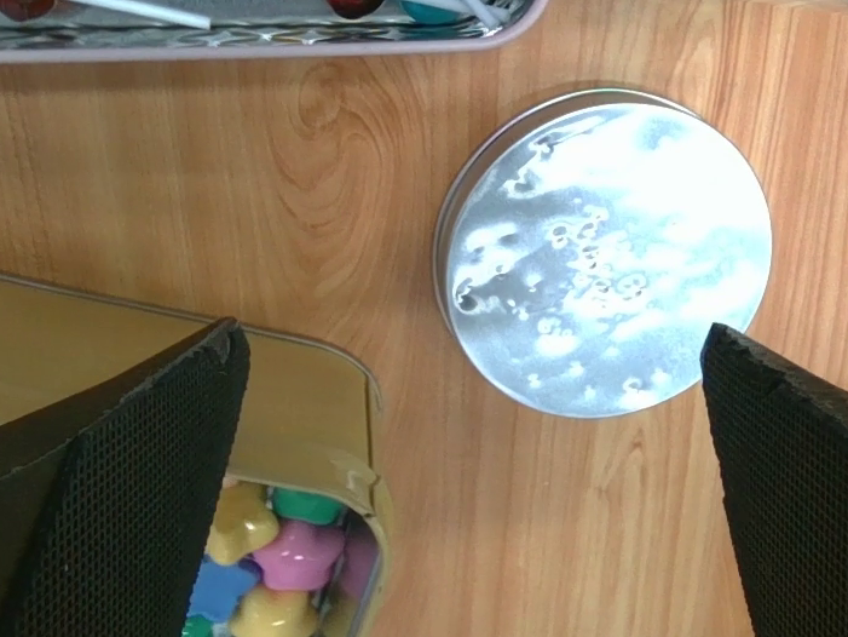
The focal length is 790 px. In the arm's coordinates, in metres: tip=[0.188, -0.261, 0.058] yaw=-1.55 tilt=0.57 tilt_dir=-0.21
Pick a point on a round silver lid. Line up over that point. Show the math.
Round silver lid: at (604, 237)
Where the gripper would land: (450, 270)
Error right in the picture ≈ 0.038 m
Error up in the picture ≈ 0.006 m
Picture right, in the arm's axes = (cos(yaw), sin(yaw)) = (cos(-1.55), sin(-1.55)) = (0.021, -1.000)
Picture up, in the arm's axes = (-sin(yaw), cos(yaw)) = (1.000, 0.021)
Move = error right × picture right + error up × picture up = 0.038 × (0.021, -1.000) + 0.006 × (1.000, 0.021) = (0.007, -0.038) m
New position = tip + move = (0.188, -0.261) + (0.007, -0.038) = (0.195, -0.299) m
Length of the move = √(0.007² + (-0.038)²) = 0.039 m
Lined up already (within 0.02 m)? 0.039 ≥ 0.02, so no
